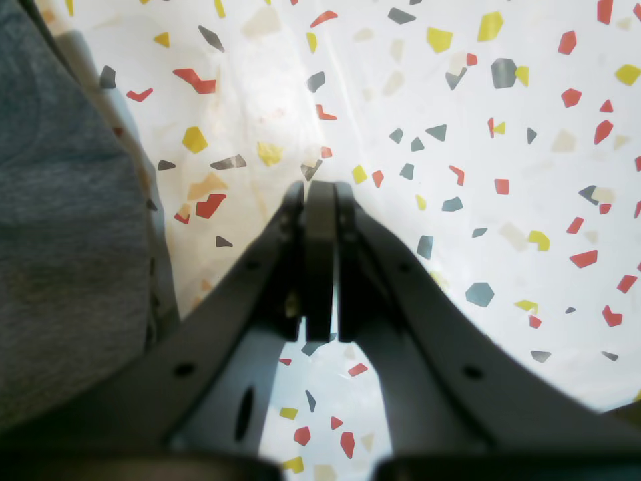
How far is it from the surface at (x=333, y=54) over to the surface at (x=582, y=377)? About 21.2 cm apart.
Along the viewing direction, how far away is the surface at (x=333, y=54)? Estimated at 17.5 cm.
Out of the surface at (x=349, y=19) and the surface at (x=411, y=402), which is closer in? the surface at (x=411, y=402)
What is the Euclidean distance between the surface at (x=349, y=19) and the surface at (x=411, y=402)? That's roughly 17.1 cm.
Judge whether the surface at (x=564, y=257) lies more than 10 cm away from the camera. yep
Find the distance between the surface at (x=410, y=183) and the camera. 18.2 cm or so.
